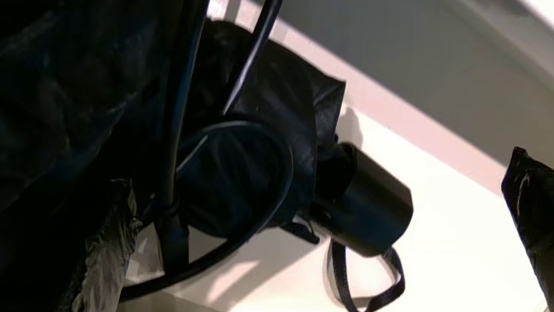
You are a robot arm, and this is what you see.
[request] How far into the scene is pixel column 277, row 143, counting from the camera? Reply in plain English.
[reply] The depth is 15.3 cm.
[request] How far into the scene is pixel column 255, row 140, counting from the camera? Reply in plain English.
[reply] The depth is 15.3 cm.
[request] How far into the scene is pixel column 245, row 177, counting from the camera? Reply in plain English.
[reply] The depth is 15.6 cm.
